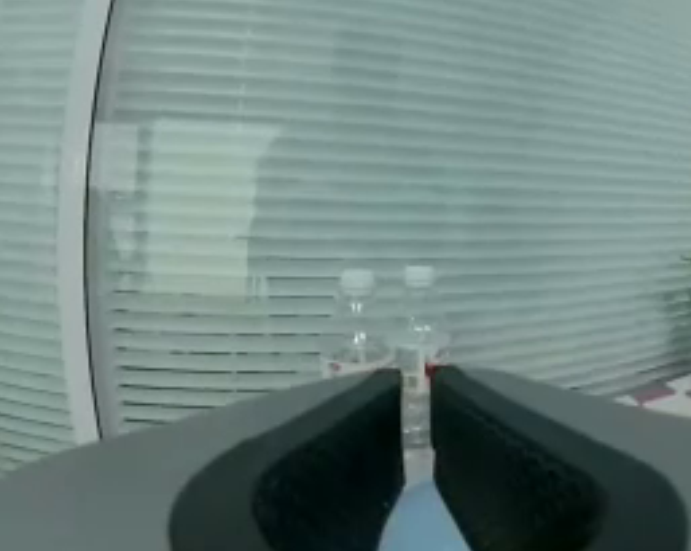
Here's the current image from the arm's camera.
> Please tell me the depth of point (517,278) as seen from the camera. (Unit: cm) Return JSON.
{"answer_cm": 50.9}
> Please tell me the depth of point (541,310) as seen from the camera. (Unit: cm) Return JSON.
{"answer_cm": 52.2}
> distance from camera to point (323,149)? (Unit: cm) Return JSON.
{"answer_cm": 44.6}
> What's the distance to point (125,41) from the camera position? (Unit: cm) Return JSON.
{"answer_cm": 39.2}
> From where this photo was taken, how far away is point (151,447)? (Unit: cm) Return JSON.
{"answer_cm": 7.8}
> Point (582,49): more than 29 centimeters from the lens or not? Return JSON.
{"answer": true}
